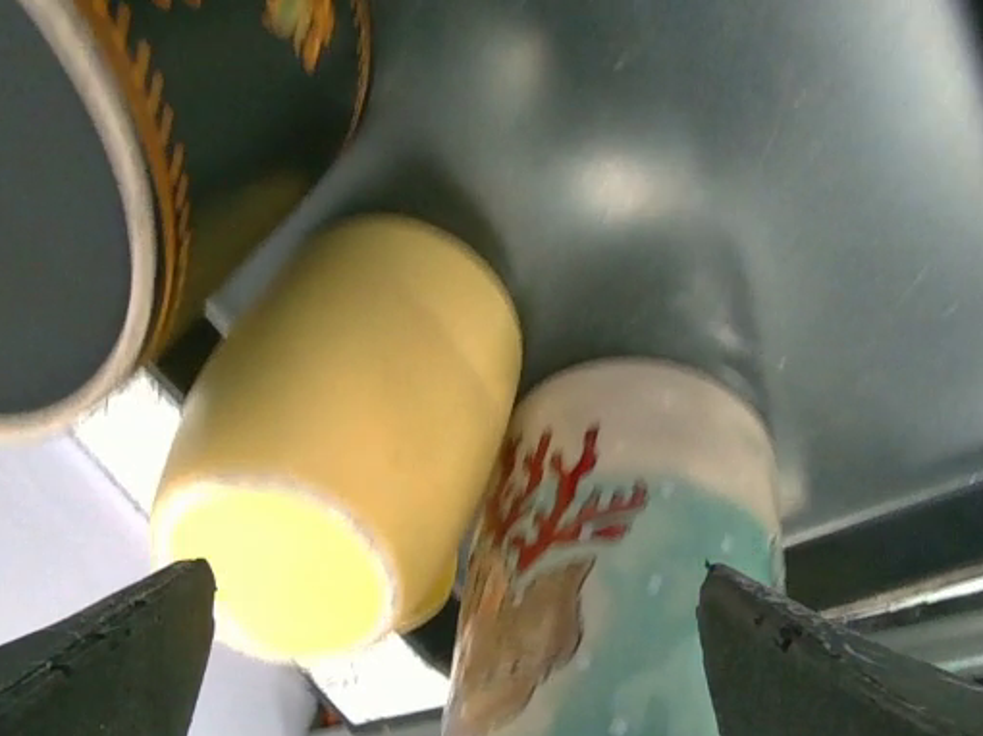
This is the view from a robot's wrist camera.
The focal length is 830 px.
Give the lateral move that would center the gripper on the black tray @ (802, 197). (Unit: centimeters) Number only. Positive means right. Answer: 8.7
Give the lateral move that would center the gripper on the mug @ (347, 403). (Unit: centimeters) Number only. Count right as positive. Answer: -2.2
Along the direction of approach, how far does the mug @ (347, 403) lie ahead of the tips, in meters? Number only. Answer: 0.042
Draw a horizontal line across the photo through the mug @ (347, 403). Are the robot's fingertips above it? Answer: no
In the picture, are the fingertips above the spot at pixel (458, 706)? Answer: yes
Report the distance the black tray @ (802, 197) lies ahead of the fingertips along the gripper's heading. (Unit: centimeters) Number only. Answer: 10.4
